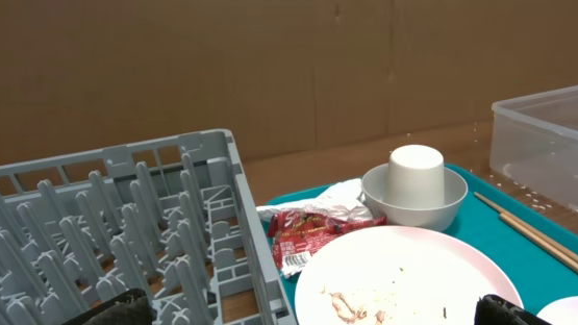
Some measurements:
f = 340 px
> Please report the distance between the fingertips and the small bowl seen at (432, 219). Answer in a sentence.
The gap between the jaw tips and the small bowl seen at (432, 219) is about 0.287 meters.
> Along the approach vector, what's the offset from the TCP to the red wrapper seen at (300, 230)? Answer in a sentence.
The axial distance from the jaws to the red wrapper seen at (300, 230) is 0.230 meters.
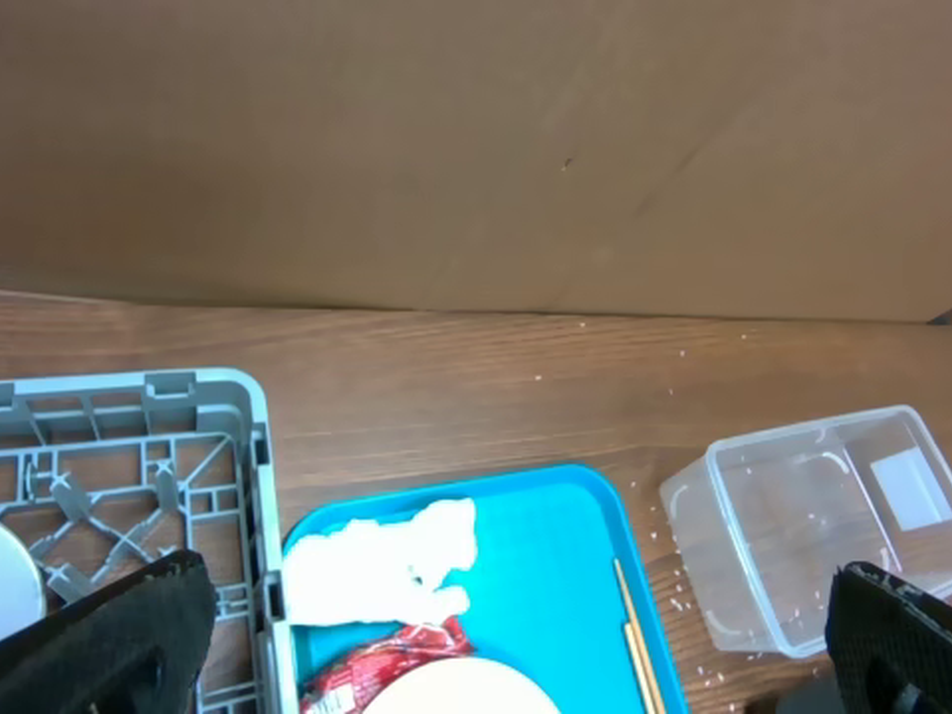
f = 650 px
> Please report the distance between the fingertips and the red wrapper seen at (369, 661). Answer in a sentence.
The gap between the jaw tips and the red wrapper seen at (369, 661) is about 0.414 meters.
